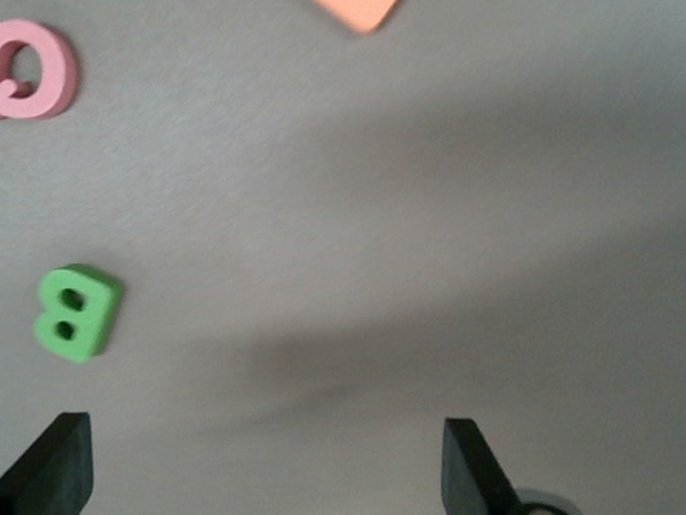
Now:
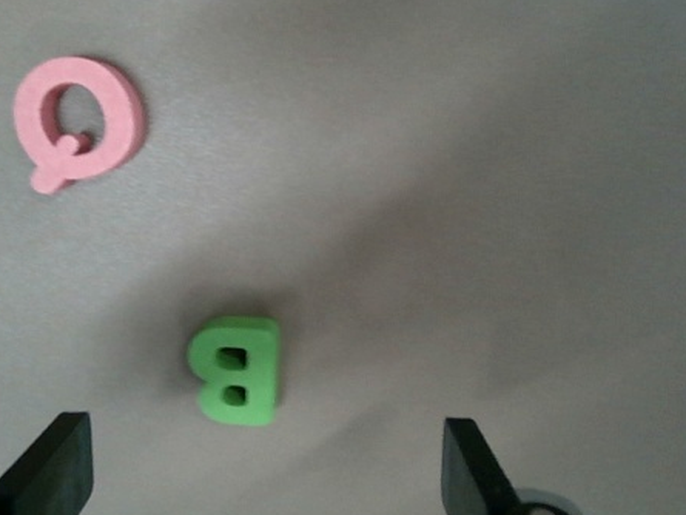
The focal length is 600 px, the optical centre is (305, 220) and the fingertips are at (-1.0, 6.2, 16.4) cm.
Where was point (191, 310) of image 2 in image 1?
[59, 249]
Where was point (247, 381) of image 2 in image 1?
[78, 322]
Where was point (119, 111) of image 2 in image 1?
[54, 77]
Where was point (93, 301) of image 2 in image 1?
out of view
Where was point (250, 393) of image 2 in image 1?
[77, 332]
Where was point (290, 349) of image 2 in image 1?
[124, 309]
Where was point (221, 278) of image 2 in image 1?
[90, 233]
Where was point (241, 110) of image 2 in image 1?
[151, 110]
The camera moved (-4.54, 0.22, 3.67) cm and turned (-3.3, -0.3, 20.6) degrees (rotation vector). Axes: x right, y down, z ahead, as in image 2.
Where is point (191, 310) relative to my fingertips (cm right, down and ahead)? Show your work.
Match in image 1: (59, 249)
Lens distortion: small
Corrected for the turn = (59, 249) rotated by (3.3, 0.3, -20.6) degrees = (83, 299)
Parallax in x = 83 − 191 = -108 px
Pixels from centre = 83 − 305 = -222 px
Depth = (focal length × move right − pixels from centre × move ahead) / parallax = (600 × (-4.54) − (-222) × 3.67) / (-108) = (-2724 − (-814.74)) / (-108) = -1909.26 / (-108) = 17.7 cm
Right of the camera = (x − centre x) × depth / focal length = (191 − 305) × 17.7 / 600 = -3.4 cm
Down from the camera = (y − centre y) × depth / focal length = (310 − 220) × 17.7 / 600 = 2.7 cm
Offset = (right, down, depth) − fingertips = (-3.4, 2.7, 17.7) − (-1.0, 6.2, 16.4) = (-2.4, -3.5, 1.3) cm
Between the fingers? no
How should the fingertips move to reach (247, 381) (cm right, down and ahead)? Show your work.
Match in image 1: (78, 322)
Lens distortion: small
Corrected for the turn = (78, 322) rotated by (3.3, 0.3, -20.6) degrees = (128, 359)
Parallax in x = 128 − 247 = -119 px
Pixels from centre = 128 − 305 = -177 px
Depth = (focal length × move right − pixels from centre × move ahead) / parallax = (600 × (-4.54) − (-177) × 3.67) / (-119) = (-2724 − (-649.59)) / (-119) = -2074.41 / (-119) = 17.4 cm
Right of the camera = (x − centre x) × depth / focal length = (247 − 305) × 17.4 / 600 = -1.7 cm
Down from the camera = (y − centre y) × depth / focal length = (381 − 220) × 17.4 / 600 = 4.7 cm
Offset = (right, down, depth) − fingertips = (-1.7, 4.7, 17.4) − (-1.0, 6.2, 16.4) = (-0.7, -1.5, 1.0) cm
Between the fingers? maybe
